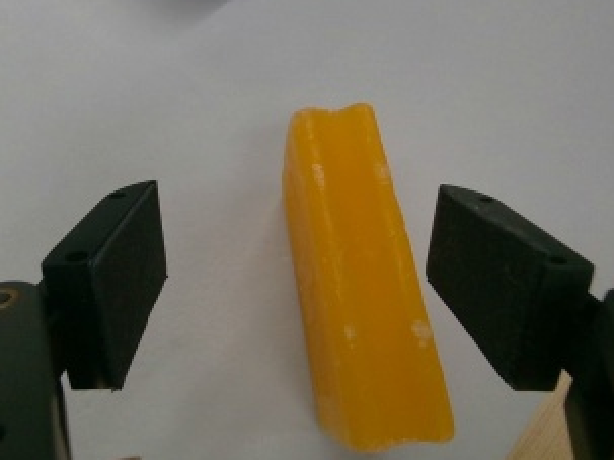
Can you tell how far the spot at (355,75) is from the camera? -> 23.9 cm
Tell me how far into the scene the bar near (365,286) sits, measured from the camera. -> 13.0 cm
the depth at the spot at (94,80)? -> 21.8 cm
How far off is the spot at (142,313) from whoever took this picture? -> 9.2 cm
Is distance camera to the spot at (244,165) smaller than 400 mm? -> yes
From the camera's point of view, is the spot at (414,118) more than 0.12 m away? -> yes
